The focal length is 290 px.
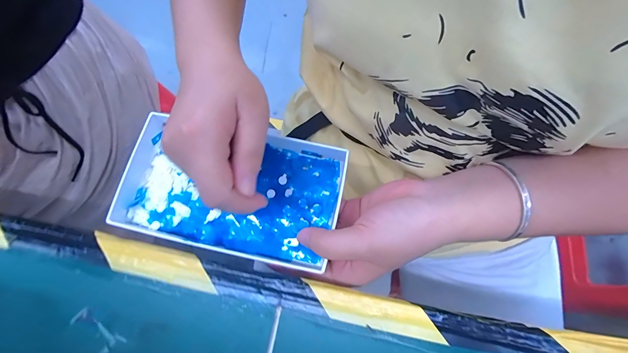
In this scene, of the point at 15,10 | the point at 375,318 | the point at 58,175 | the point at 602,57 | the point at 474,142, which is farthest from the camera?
the point at 58,175

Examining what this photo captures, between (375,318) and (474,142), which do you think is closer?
(375,318)

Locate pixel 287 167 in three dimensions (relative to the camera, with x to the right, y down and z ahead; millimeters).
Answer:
(-24, -8, 258)

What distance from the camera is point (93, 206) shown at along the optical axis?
0.510 m

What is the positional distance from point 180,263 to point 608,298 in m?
0.852

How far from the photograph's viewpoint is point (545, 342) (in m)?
0.188

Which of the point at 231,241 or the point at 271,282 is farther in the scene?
the point at 231,241

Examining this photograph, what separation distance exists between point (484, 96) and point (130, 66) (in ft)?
1.828

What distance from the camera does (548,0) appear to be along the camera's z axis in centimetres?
14.1

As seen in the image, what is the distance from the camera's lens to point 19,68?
36.5 cm

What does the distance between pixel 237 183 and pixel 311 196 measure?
0.083 metres

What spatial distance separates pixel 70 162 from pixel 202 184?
414mm

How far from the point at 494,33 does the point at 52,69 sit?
1.671 feet

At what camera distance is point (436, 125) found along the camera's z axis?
23.7 centimetres

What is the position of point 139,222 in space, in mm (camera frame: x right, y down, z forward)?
(-147, 39, 247)

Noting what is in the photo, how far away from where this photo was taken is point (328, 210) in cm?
24.5

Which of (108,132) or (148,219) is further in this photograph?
(108,132)

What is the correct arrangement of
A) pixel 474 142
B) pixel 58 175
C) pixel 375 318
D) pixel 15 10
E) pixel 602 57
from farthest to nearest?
pixel 58 175 → pixel 15 10 → pixel 474 142 → pixel 375 318 → pixel 602 57

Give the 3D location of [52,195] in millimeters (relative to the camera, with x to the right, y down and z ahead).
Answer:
(-401, 29, 448)

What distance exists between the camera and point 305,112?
1.203 feet

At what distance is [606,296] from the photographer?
624 millimetres

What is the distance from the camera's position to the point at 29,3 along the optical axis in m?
0.359

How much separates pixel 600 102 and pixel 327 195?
177 mm
